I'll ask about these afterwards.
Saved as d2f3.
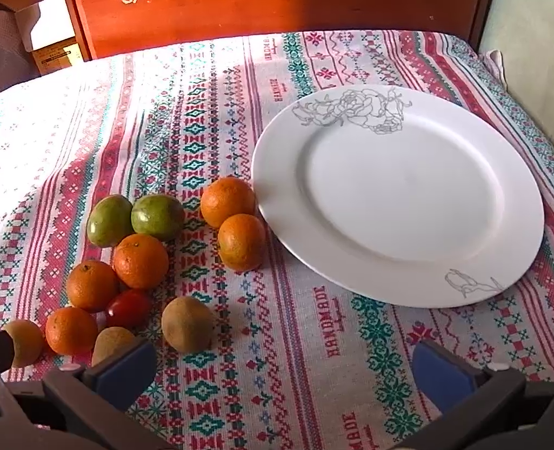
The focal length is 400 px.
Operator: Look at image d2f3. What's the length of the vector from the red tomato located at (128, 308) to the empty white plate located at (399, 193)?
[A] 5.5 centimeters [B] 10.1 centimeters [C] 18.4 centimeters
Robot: C
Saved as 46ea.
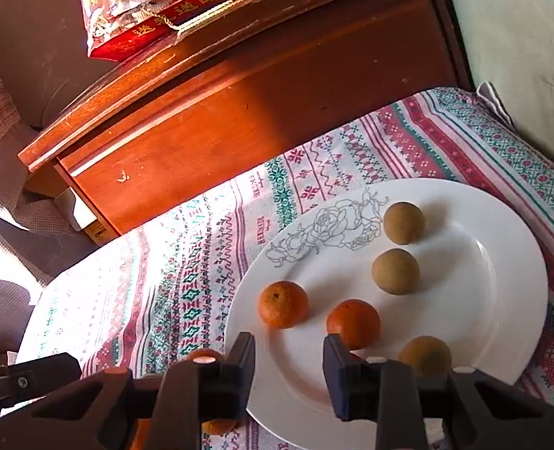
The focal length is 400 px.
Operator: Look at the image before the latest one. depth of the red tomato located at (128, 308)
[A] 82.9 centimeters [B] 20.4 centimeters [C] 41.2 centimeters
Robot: B
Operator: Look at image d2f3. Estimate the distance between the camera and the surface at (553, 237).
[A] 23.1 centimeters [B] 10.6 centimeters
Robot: A
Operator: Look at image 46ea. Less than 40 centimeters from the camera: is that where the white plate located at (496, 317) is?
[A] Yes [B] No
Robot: A
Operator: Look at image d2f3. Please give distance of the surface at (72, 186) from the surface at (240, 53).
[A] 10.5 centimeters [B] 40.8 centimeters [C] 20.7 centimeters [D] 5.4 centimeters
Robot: C
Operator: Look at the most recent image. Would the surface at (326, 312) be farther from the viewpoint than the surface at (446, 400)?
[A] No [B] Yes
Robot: B
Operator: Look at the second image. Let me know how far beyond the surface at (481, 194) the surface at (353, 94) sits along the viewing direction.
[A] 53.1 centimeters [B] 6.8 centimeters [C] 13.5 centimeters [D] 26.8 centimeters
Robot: C
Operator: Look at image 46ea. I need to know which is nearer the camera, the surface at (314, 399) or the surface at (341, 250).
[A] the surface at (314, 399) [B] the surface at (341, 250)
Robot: A
